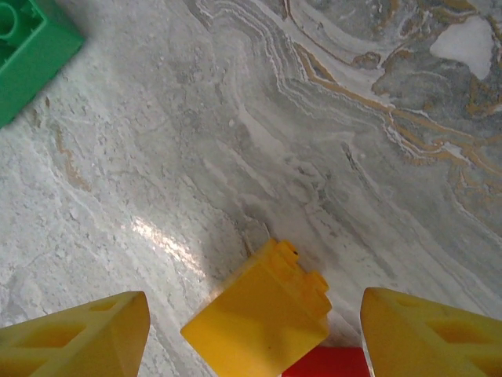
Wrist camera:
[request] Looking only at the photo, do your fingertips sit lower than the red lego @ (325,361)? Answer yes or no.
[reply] No.
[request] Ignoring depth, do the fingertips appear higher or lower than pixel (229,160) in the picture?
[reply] Lower.
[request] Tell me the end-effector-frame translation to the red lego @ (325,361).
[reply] Right 0.027 m; down 0.039 m; forward 0.009 m.
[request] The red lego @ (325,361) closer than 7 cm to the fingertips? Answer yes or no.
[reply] Yes.
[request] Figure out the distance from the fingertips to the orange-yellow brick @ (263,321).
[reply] Approx. 0.007 m.
